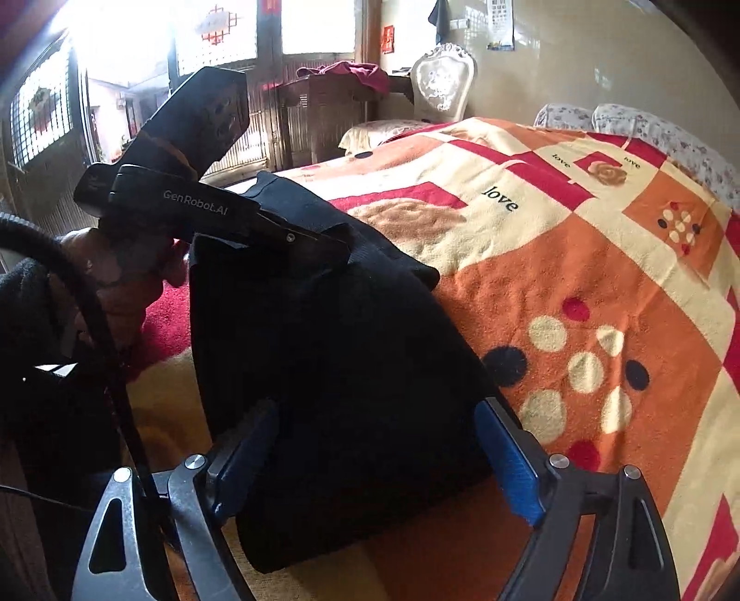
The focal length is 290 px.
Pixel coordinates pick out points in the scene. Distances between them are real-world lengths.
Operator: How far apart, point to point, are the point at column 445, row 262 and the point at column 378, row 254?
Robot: Straight line: 8.2cm.
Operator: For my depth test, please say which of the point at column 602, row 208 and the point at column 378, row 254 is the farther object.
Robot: My answer is the point at column 602, row 208.
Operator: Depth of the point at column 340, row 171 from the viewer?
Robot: 40.2cm from the camera.
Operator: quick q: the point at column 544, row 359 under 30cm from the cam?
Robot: yes
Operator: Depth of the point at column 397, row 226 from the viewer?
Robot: 26.7cm or so.
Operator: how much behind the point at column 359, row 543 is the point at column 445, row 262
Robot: By about 13.4cm.
